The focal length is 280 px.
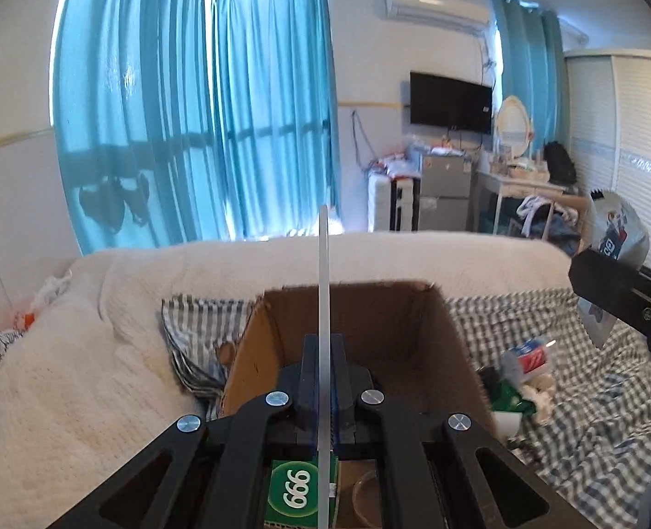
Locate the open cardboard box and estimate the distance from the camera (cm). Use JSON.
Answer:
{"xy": [450, 323], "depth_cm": 27.5}

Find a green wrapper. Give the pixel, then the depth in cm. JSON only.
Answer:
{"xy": [508, 397], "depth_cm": 28.6}

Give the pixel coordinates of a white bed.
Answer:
[78,369]

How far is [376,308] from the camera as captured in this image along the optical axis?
342 mm

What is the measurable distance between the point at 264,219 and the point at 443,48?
206.2cm

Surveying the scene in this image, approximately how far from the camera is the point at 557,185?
164.4 centimetres

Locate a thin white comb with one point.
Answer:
(322, 296)

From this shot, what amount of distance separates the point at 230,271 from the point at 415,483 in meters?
0.540

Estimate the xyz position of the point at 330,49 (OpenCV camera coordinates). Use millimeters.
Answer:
(44, -1580, 1643)

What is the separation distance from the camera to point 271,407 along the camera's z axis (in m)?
0.070

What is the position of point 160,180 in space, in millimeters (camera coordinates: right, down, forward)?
(-784, -407, 1149)

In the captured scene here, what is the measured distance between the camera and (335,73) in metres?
1.734

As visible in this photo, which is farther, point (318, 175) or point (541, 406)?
point (318, 175)

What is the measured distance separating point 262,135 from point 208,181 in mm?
555

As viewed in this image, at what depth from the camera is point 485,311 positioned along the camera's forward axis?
416mm

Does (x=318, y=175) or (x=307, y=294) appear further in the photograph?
(x=318, y=175)

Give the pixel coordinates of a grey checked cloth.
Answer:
(607, 397)

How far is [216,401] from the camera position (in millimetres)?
321

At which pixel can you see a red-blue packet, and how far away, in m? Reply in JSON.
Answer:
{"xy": [531, 360], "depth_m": 0.314}

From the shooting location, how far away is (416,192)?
5.795ft

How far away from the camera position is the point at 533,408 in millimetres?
276

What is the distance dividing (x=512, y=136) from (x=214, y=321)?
244.0 cm

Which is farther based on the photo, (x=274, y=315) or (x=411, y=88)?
(x=411, y=88)
